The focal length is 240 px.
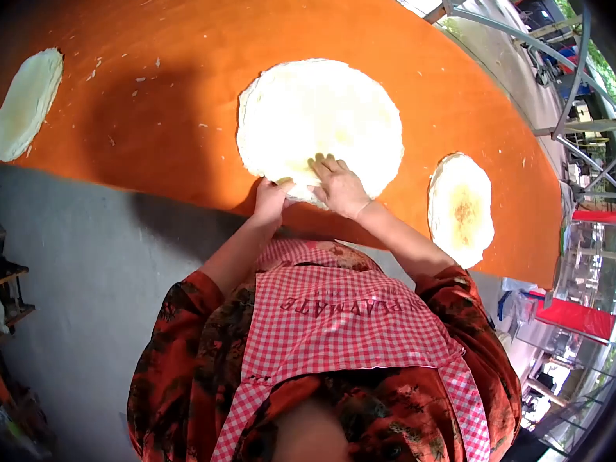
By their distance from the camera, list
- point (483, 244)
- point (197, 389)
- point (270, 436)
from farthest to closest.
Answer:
point (483, 244)
point (197, 389)
point (270, 436)

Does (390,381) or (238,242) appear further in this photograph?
(238,242)

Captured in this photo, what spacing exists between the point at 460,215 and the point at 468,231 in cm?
7.9

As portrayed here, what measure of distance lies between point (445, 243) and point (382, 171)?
342 millimetres

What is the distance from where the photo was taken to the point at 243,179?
1.625 ft

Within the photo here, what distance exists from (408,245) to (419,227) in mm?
308

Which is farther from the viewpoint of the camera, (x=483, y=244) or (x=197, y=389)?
(x=483, y=244)

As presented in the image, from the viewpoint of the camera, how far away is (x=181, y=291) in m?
0.323

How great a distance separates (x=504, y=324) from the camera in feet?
7.627

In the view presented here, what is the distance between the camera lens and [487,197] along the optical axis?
754mm

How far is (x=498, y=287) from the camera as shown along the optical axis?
2230 mm

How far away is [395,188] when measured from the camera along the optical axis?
25.19 inches

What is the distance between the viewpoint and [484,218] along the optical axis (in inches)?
30.01

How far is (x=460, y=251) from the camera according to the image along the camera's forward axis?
71.4 centimetres

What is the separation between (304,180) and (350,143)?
0.166 metres

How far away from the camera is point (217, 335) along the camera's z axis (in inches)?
9.04

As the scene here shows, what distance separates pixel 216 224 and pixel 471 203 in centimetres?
112.8

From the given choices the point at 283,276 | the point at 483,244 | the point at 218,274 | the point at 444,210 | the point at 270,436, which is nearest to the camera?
the point at 270,436

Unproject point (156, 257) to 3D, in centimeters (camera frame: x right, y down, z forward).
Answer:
(-83.9, 14.5, 113.3)

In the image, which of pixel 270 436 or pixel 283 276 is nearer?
pixel 270 436

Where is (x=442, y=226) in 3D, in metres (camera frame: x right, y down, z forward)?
(0.424, -0.016, 0.672)

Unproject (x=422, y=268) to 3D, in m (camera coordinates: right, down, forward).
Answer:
(0.203, 0.065, 0.389)

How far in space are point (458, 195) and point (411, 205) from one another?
223 mm
